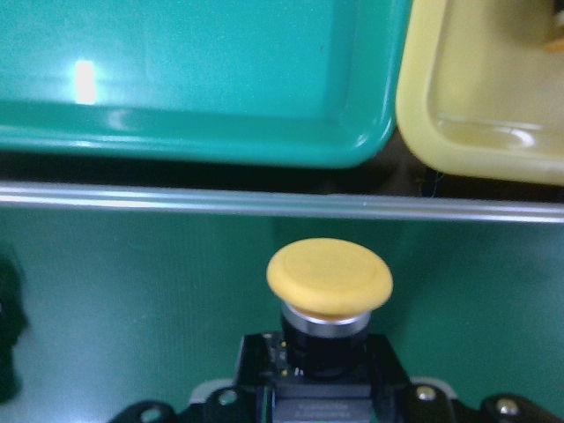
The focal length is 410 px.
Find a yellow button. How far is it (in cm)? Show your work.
Location: (328, 277)
Edge pixels: (267, 269), (391, 286)
Size in the image = √((391 − 267)² + (286 − 269)²) = 125 px
Physical size ≈ 4.1 cm
Depth = focal length × physical size / size in the image = 410 × 4.1 / 125 = 13.4 cm
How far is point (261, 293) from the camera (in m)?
0.19
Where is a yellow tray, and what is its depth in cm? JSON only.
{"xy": [480, 101], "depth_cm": 22.5}
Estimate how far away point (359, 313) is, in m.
0.13
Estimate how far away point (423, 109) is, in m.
0.20
